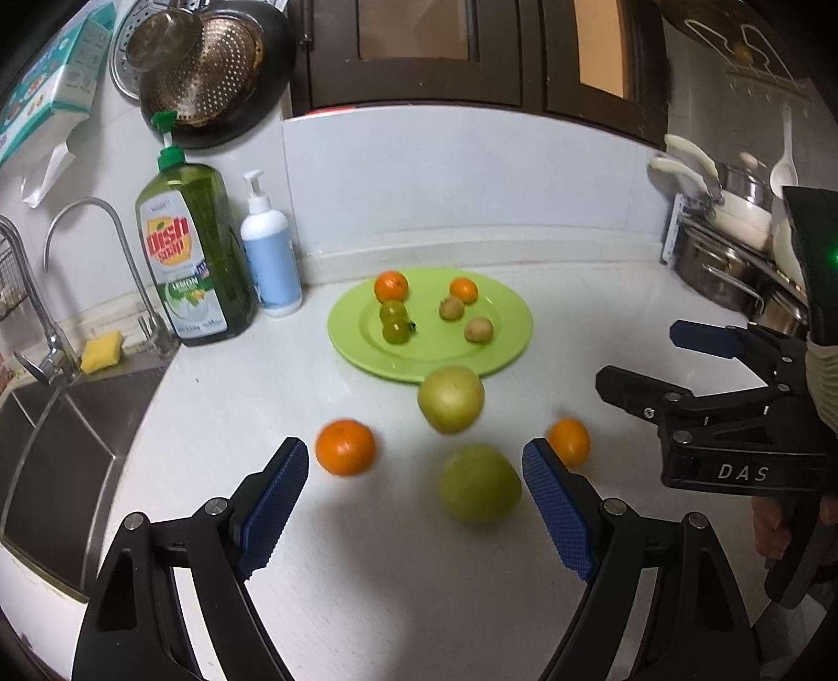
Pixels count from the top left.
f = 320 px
i want the small orange seen at column 569, row 441 where the yellow-green fruit seen at column 451, row 398 is. how far left/right, up/down and forward/back in camera terms? Use meters. No need to be exact. Use signs: + is left and down and forward. Format: JSON -> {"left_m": 0.08, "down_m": -0.03, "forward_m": 0.02}
If the robot picked up the big green fruit seen at column 480, row 491 and set it down at the green soap bottle, would the object move farther from the camera or closer to the camera? Format: JSON -> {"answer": "farther"}
Tell me the move, in the camera's own directions (left/right, up/down, forward/back), that brings the green plate seen at column 511, row 341 to where the big green fruit seen at column 480, row 491 is. Use meters. No need to be exact. Count left and down and forward as positive. Format: JSON -> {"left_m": 0.06, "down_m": 0.09, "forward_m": -0.15}
Which way along the image's horizontal axis does the yellow-green fruit seen at column 451, row 398 need to go to meet the green soap bottle? Reply with left or right. Format: JSON -> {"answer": "left"}
Relative to the photo, should the yellow-green fruit seen at column 451, row 398 be pushed down or up so it arrives at the green soap bottle? Format: JSON -> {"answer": "up"}
